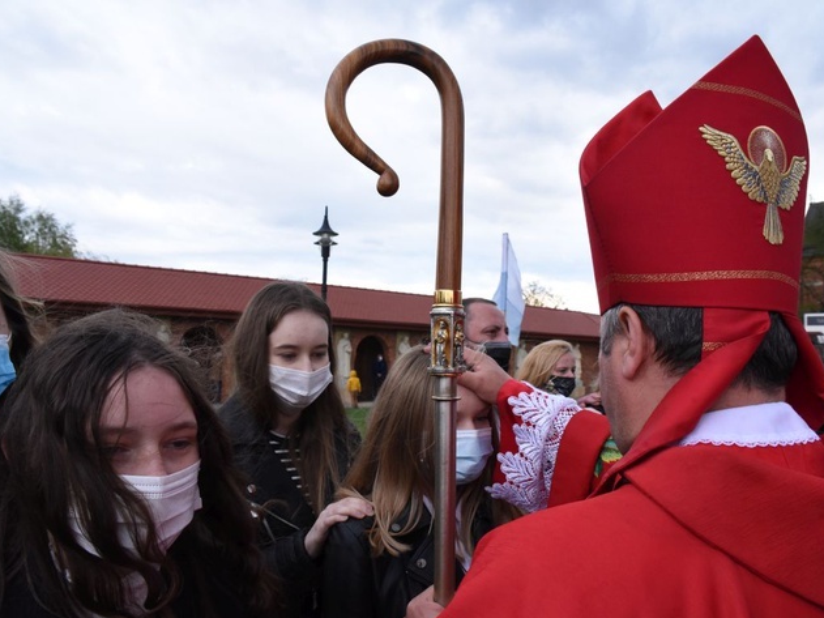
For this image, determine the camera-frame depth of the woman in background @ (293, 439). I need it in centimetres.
About 168.1 cm

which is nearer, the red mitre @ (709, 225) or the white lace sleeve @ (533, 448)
The red mitre

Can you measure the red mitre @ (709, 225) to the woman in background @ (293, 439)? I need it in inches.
About 43.1 in

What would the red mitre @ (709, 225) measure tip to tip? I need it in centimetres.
About 33.6 cm

